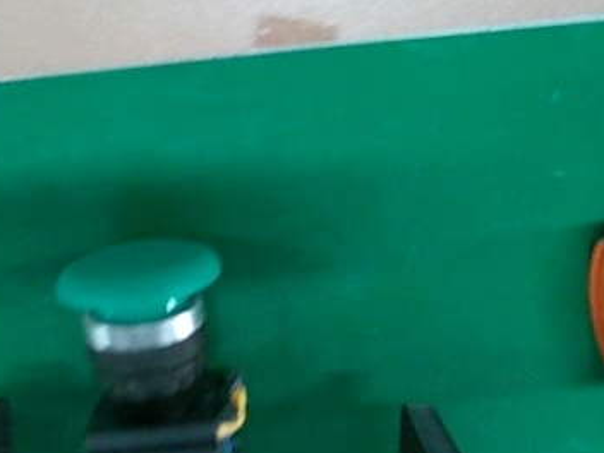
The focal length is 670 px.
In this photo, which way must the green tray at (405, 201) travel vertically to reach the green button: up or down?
Down
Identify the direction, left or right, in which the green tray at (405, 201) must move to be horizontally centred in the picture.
Left
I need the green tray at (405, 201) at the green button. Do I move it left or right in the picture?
Left
